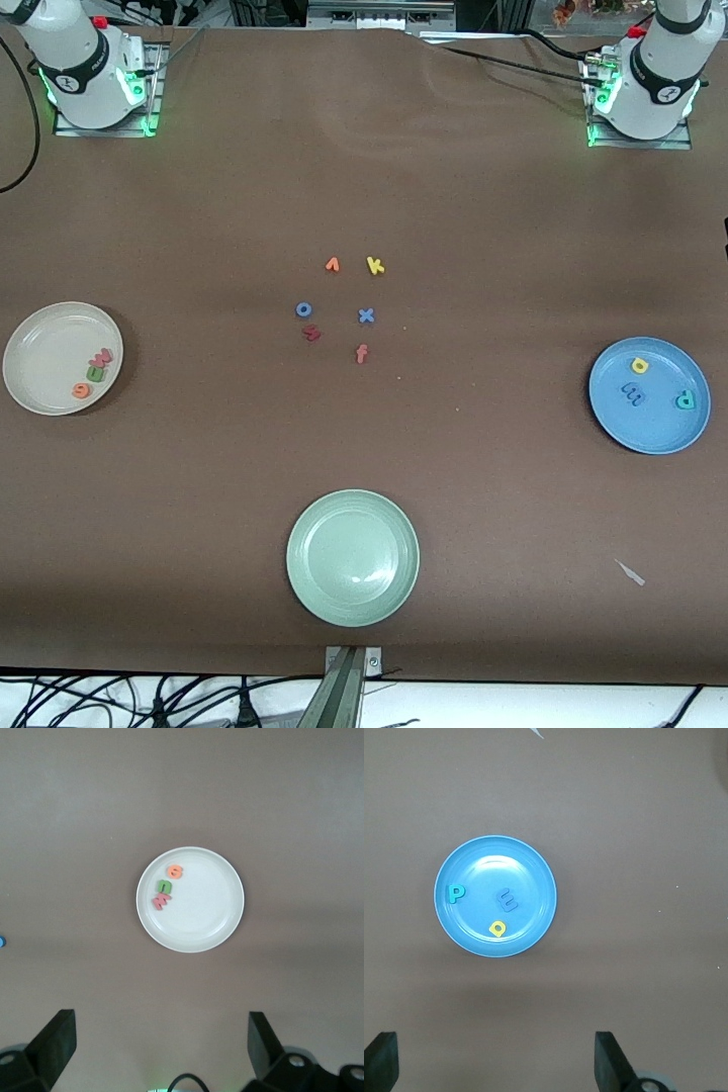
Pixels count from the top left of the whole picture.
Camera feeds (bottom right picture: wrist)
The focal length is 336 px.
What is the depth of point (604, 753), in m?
0.537
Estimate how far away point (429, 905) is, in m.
0.563
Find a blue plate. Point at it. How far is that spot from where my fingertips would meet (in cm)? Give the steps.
Where the fingertips would meet: at (497, 1039), depth ≈ 16.4 cm
Blue plate: at (491, 864), depth ≈ 55.1 cm
Ahead = object depth − fingertip depth = 55.1 − 16.4 = 38.7 cm
Right of the fingertips ≈ -3.4 cm
Down from the fingertips ≈ -14.2 cm
Straight-line distance = √(ahead² + right² + down²) = √(38.7² + (-3.4)² + (-14.2)²) = 41.4 cm
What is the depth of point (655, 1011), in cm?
59.1
